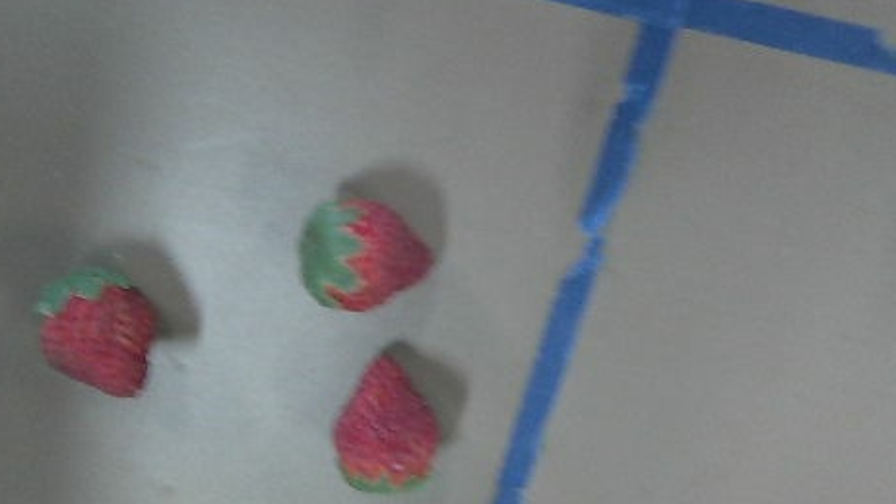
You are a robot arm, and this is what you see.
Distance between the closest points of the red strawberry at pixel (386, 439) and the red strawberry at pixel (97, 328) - 5.5 cm
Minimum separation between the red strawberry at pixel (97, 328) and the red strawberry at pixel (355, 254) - 5.0 cm
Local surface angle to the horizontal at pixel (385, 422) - 45 degrees
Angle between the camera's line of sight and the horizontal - 72 degrees
